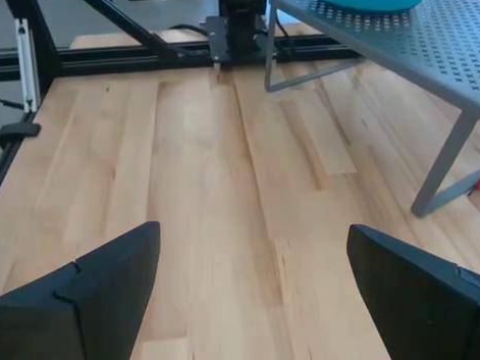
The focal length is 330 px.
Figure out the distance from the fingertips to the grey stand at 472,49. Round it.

37 centimetres from the fingertips.

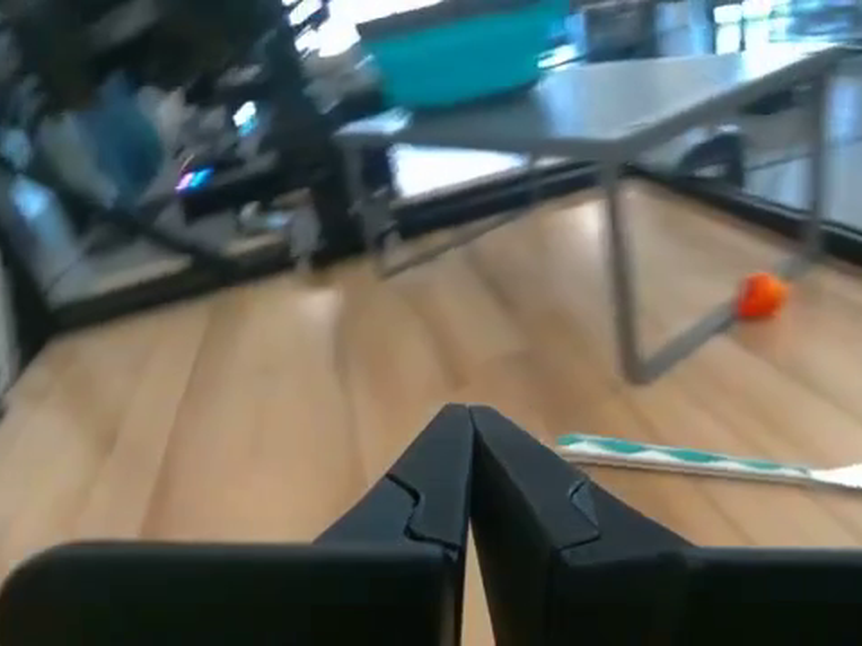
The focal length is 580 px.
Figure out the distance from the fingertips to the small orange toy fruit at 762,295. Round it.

36 centimetres from the fingertips.

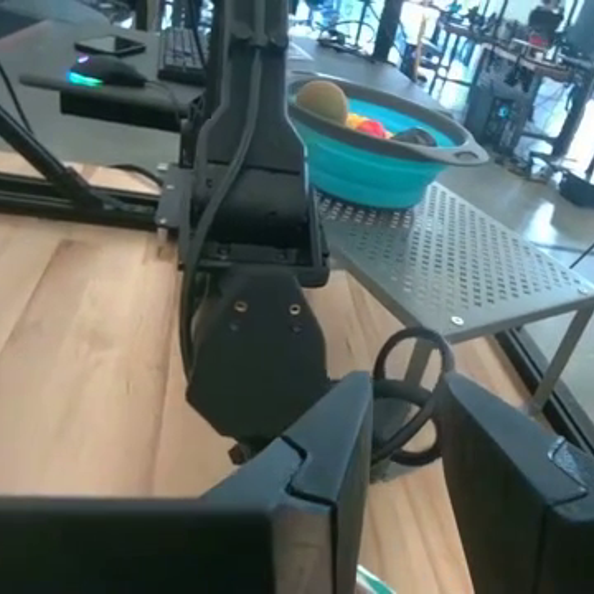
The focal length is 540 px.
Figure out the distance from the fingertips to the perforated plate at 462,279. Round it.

35 centimetres from the fingertips.

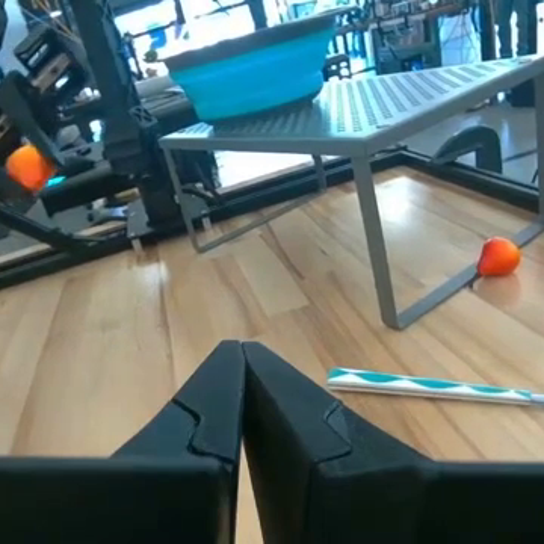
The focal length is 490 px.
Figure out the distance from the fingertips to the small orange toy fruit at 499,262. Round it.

38 centimetres from the fingertips.

